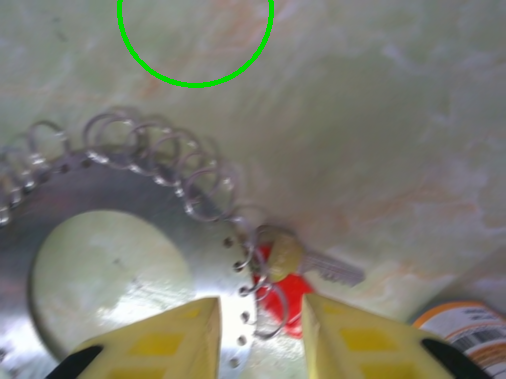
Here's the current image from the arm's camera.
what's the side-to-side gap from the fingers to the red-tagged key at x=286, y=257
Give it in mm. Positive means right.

+12

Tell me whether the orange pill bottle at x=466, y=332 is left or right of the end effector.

right

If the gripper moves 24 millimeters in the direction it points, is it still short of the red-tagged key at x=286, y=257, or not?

yep

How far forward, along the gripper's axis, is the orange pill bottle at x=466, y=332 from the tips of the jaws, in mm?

9

